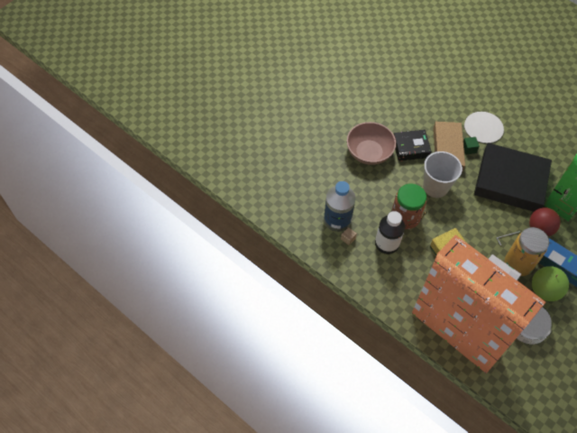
Of point [466, 291] and the cube at [471, 145], the one in front from the camera's view is point [466, 291].
The photo places the box at [474, 304] at a depth of 1.29 m.
As far as I can tell, the ball at [545, 221] is 1.56 m from the camera.
The camera depth at point [393, 362] is 2.32 m.
The z-distance from the camera to point [437, 245] is 1.55 m.
From the lens, point [441, 339] is about 1.48 m away.
Depth-wise, of point [497, 252] and point [45, 319], the nearer is point [497, 252].
From the viewpoint of this photo, point [14, 158] is 1.82 m away.
